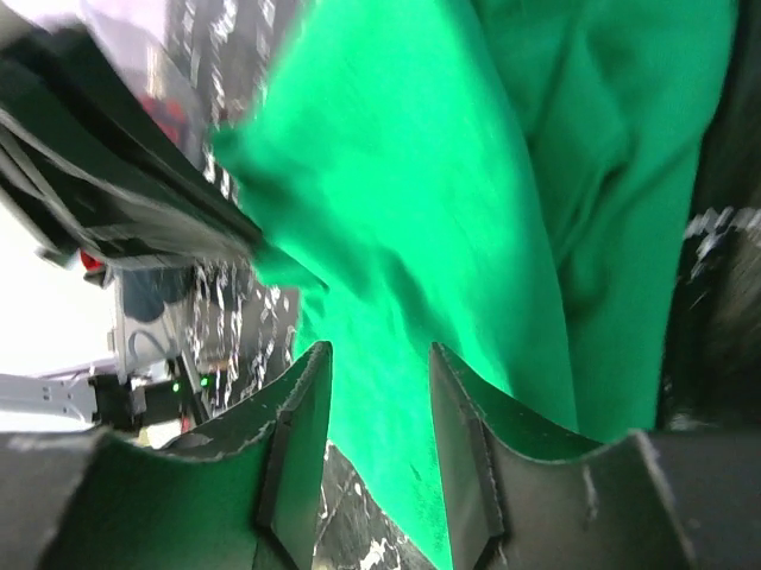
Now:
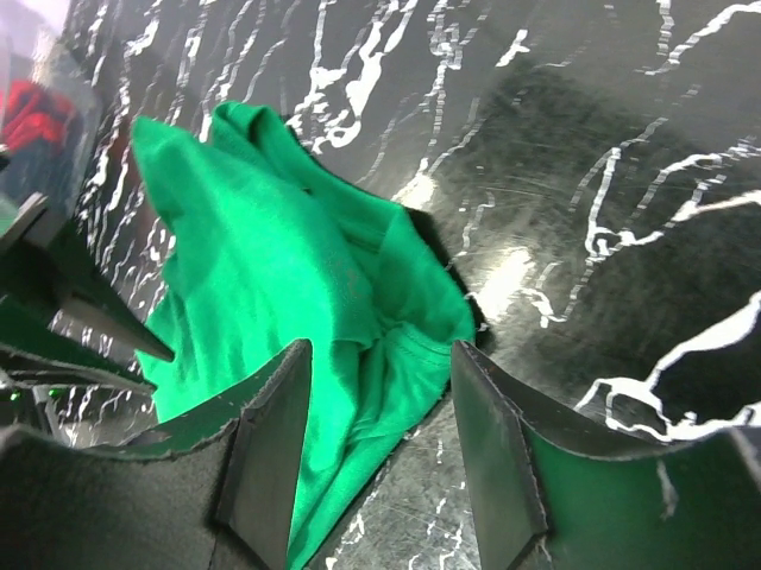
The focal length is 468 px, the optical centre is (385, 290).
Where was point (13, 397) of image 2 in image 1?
[175, 387]
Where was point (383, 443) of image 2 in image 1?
hidden
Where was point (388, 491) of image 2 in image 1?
hidden
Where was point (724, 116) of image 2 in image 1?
out of view
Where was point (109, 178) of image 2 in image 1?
[219, 175]
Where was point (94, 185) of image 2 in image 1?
hidden
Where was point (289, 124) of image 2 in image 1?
hidden
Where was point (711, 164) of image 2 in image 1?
out of view
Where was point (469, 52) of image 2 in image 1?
out of view
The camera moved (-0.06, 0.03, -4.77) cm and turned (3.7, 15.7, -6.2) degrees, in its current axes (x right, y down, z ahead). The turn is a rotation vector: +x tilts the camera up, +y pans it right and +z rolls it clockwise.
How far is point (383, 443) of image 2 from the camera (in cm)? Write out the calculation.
In image 1: hidden, so can't triangulate
Estimated depth ≈ 21.7 cm
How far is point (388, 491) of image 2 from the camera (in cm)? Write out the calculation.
In image 1: hidden, so can't triangulate
Estimated depth ≈ 22.6 cm
